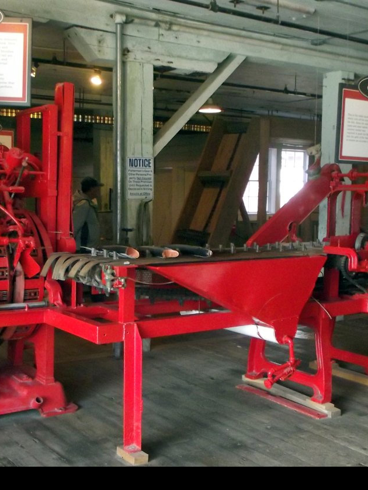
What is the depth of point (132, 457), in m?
3.648
